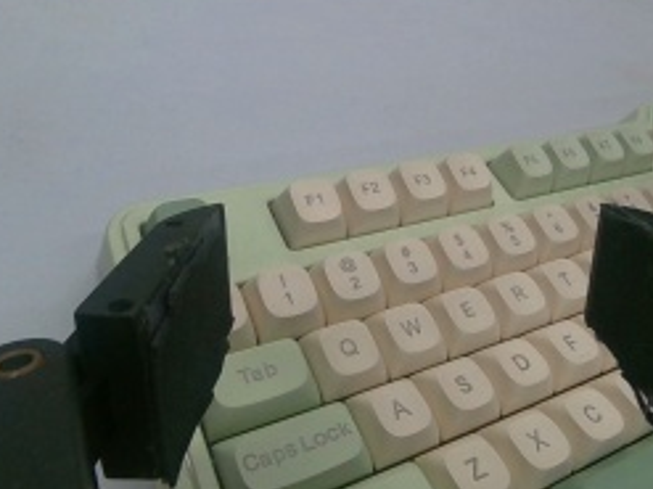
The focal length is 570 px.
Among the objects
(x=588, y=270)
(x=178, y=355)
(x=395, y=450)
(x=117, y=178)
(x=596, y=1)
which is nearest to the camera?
(x=178, y=355)

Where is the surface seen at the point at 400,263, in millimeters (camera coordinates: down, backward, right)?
(5, -159, 21)

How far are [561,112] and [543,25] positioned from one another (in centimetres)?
11.3

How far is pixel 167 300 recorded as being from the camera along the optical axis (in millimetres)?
75

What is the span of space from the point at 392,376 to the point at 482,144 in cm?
16.3

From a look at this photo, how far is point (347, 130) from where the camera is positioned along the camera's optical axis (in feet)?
0.856

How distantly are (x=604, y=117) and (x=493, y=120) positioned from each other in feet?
0.238

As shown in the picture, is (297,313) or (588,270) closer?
(297,313)

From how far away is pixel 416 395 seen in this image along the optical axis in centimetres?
13.6

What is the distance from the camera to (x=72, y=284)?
7.09 inches

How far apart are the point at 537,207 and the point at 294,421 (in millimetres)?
118

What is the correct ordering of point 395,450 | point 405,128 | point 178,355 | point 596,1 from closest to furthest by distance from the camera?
1. point 178,355
2. point 395,450
3. point 405,128
4. point 596,1

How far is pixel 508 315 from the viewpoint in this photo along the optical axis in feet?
0.519

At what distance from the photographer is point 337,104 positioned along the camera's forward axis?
0.275 metres

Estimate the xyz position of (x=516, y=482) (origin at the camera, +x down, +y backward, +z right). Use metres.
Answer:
(0.054, -0.130, 0.044)

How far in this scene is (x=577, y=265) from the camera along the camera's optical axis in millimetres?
175

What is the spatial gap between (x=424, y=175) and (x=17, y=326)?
12.9 centimetres

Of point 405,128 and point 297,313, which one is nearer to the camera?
point 297,313

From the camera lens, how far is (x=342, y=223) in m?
0.167

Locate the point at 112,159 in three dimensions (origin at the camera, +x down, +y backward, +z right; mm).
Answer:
(-32, -221, -82)

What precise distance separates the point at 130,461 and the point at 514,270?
13.1 centimetres

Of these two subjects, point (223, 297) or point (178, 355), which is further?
point (223, 297)

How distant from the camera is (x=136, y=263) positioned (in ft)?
0.266
